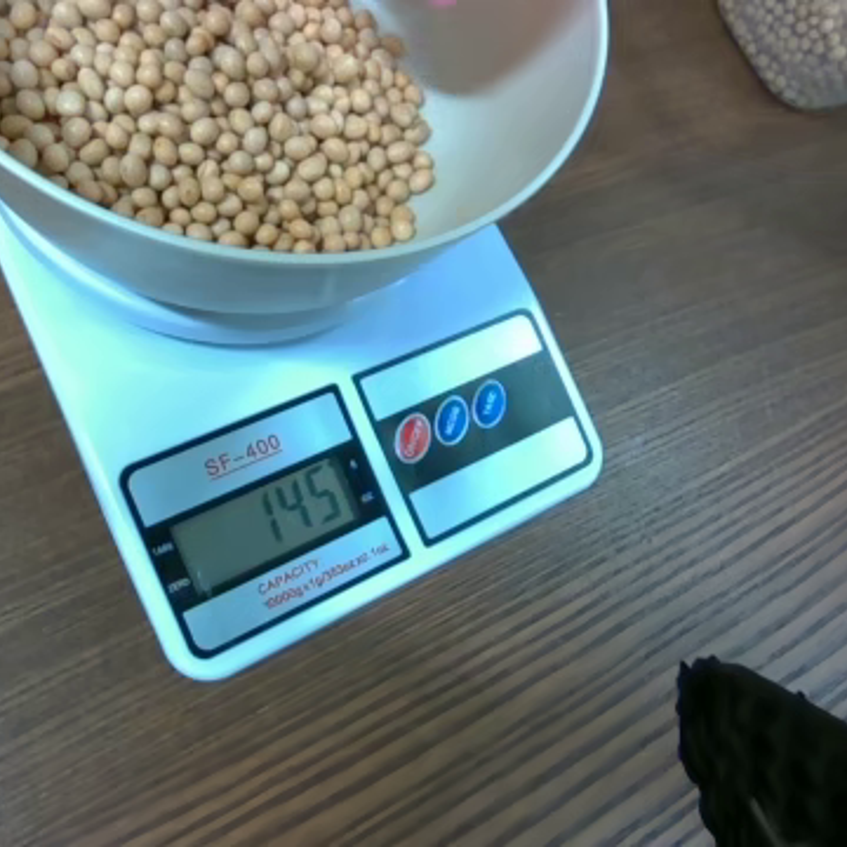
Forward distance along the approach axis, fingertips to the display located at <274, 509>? Approximately 113 millimeters
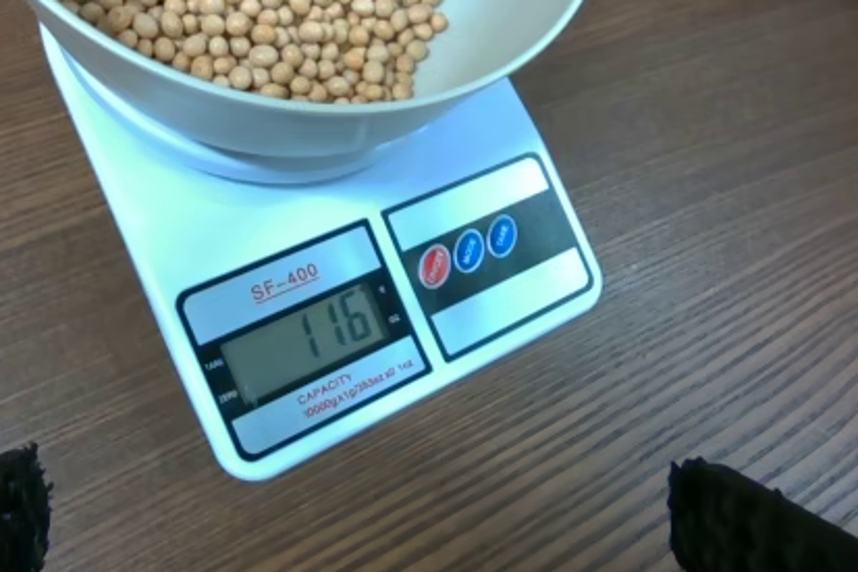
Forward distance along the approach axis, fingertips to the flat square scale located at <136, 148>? Approximately 135 millimeters
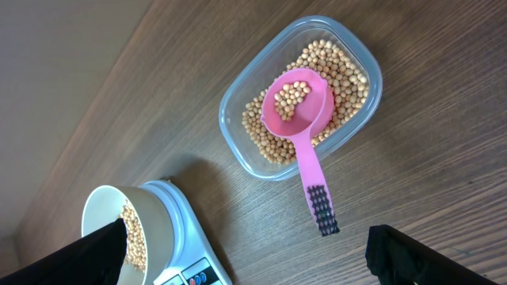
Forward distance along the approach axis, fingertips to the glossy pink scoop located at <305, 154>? Approximately 136 millimeters
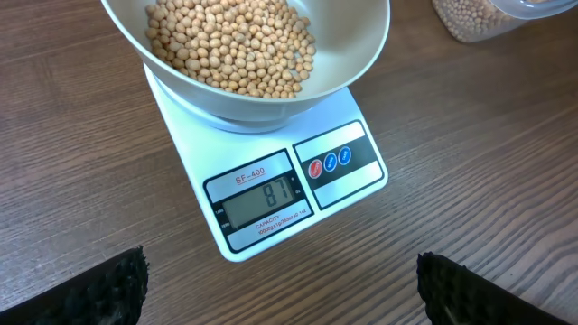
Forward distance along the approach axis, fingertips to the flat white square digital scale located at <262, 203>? Approximately 109 millimeters
